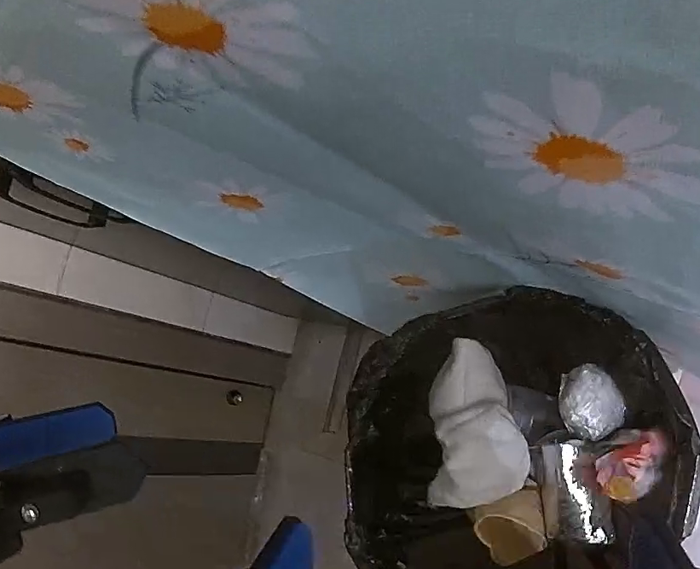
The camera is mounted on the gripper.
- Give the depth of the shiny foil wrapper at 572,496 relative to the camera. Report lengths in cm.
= 33.1
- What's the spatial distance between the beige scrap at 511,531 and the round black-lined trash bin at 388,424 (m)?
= 0.127
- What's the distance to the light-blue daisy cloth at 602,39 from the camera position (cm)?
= 7.4
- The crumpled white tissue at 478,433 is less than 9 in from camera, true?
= no
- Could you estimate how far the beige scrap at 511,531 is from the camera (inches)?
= 13.8
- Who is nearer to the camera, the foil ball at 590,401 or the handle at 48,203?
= foil ball
